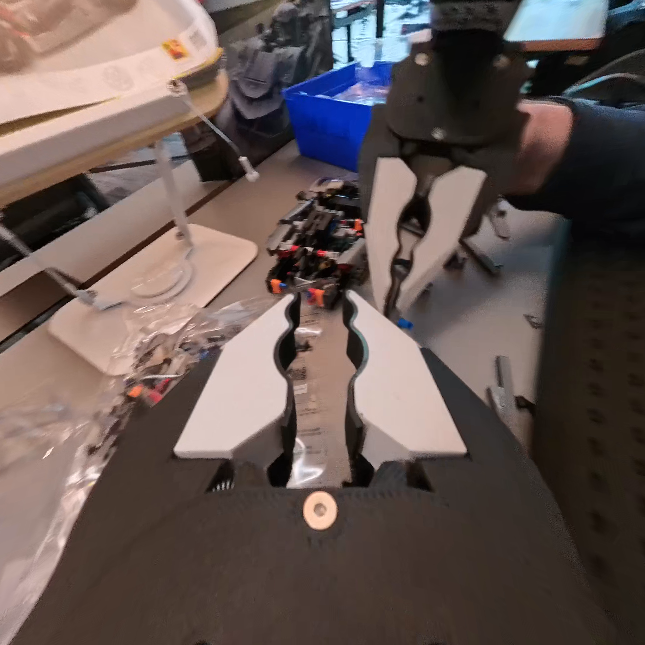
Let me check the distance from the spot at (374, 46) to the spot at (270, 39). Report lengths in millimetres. 196 mm
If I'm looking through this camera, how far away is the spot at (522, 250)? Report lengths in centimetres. 31.5 cm
